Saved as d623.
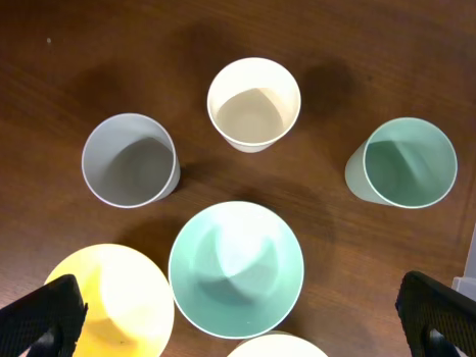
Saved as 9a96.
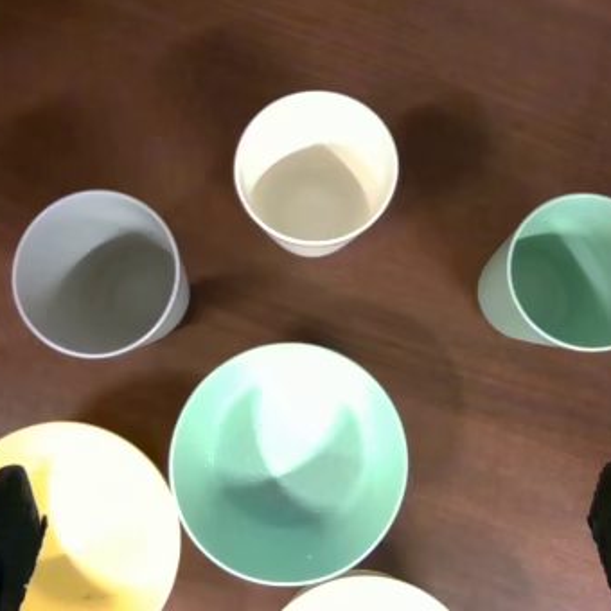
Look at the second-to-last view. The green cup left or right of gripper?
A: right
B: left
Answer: A: right
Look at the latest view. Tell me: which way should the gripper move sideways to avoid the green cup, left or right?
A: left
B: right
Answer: A: left
